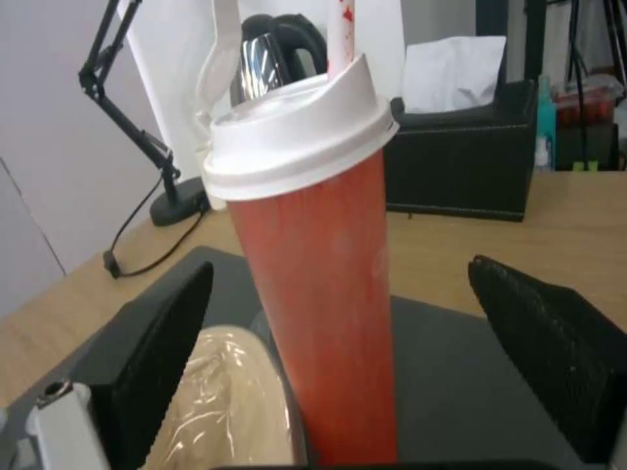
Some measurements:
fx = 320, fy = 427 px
Input: Between the point at (565, 237) and the point at (314, 271), which is at greater depth? Answer in a sentence.
Output: Depth comparison of the point at (565, 237) and the point at (314, 271): the farther is the point at (565, 237).
Input: How far do you reckon the point at (143, 109) is from the point at (131, 148), in mm? Answer in a sentence.
Output: Measured point to point, the point at (143, 109) and the point at (131, 148) are 102 millimeters apart.
Input: Can you tell me whether the point at (15, 267) or the point at (287, 135) is closer to the camera? Answer in a sentence.
Output: For the point at (15, 267) versus the point at (287, 135), closer to the camera is the point at (287, 135).
Input: I'd like the distance from the camera to the point at (131, 148). (in mm) Answer in a sentence.
Output: Along the camera's viewing axis, the point at (131, 148) is 1011 millimeters out.
Input: For this image, is the camera closer to the point at (143, 109) or not, when compared with the point at (551, 368)? Return a boolean.
Output: false
Input: Distance from the point at (551, 368) to the point at (565, 237), in mm? Answer in a sentence.
Output: The Euclidean distance from the point at (565, 237) to the point at (551, 368) measures 328 millimeters.
